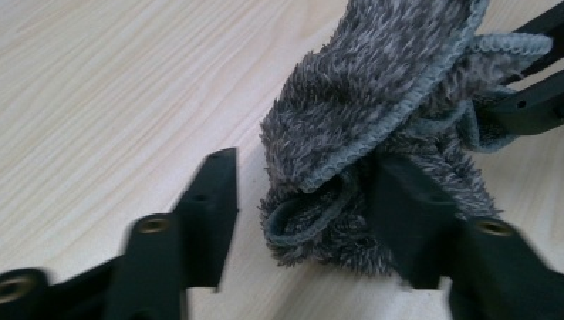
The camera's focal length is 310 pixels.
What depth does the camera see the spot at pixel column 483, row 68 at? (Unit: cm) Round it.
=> I'd estimate 9 centimetres.
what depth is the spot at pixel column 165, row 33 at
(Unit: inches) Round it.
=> Roughly 9 inches from the viewpoint.
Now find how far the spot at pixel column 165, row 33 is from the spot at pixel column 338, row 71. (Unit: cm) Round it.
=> ~18 centimetres
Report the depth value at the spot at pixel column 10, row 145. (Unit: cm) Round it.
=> 19 centimetres, roughly.
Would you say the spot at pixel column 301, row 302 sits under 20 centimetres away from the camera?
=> yes
